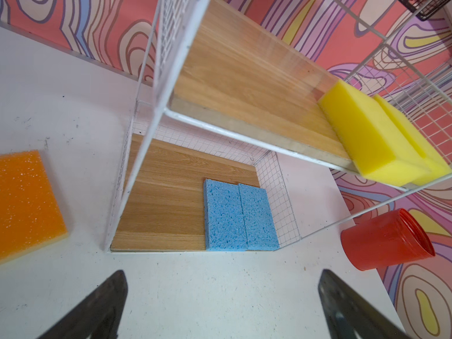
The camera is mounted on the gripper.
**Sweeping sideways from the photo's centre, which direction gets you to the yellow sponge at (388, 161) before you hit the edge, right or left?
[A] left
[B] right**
B

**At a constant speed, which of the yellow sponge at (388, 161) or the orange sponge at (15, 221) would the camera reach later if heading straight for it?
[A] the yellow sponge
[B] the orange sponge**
B

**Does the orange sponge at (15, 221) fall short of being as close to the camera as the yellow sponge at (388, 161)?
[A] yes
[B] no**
A

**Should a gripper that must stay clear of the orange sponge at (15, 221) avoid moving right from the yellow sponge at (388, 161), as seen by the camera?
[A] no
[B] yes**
A

